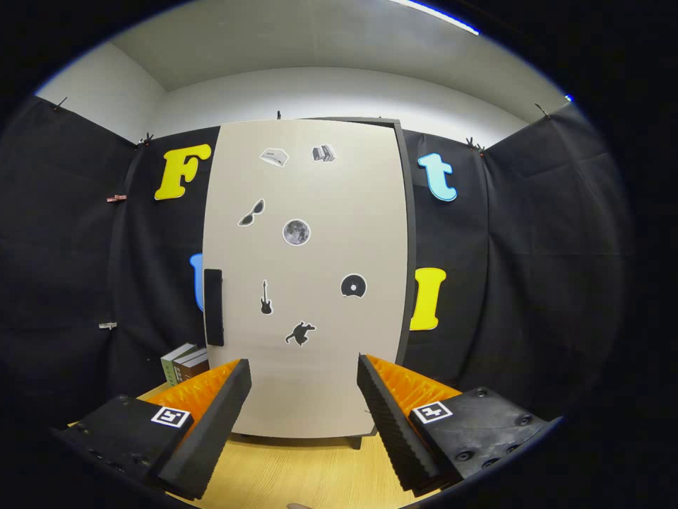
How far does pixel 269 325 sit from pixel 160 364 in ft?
2.742

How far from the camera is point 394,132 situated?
1.167ft

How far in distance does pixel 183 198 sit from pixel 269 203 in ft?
2.176

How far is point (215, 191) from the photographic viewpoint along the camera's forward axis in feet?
1.093

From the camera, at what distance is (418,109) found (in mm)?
882

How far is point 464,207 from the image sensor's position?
2.706 feet

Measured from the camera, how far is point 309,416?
321 millimetres

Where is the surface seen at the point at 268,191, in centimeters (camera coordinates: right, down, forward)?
(-10.9, -11.5, 34.3)

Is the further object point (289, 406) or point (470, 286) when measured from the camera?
point (470, 286)

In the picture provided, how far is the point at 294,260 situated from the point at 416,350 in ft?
2.326

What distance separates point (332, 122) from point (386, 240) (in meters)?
0.257

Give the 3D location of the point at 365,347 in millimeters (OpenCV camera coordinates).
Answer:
(46, 165, 336)

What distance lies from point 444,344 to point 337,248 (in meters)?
0.743

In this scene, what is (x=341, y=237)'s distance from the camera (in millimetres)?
344

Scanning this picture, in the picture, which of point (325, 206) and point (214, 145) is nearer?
point (325, 206)

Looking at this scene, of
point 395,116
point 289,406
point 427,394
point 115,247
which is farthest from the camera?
point 395,116

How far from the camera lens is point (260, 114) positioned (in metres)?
0.832

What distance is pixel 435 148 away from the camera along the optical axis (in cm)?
84.9

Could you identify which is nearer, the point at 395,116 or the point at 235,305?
the point at 235,305

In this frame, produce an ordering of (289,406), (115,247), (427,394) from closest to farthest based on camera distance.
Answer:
1. (427,394)
2. (289,406)
3. (115,247)

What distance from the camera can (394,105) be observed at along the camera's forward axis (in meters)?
0.879

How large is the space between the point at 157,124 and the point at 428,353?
1851 millimetres

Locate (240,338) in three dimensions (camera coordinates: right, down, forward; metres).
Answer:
(-0.154, 0.154, 0.323)
